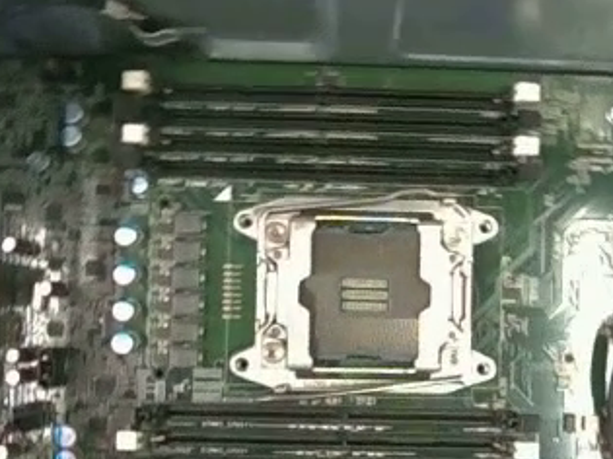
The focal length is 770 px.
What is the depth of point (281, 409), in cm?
29.8
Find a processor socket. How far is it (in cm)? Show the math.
Location: (362, 279)
Opposite edges: (256, 293), (472, 296)
Size in pixels = √((472 − 256)² + (296 − 293)²) = 216 px
Real size ≈ 8.4 cm
Depth = focal length × real size ÷ size in pixels = 770 × 8.4 ÷ 216 = 29.9 cm
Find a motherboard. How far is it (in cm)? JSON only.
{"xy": [296, 302], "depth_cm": 29.6}
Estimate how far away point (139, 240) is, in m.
0.30
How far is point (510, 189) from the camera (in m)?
0.31
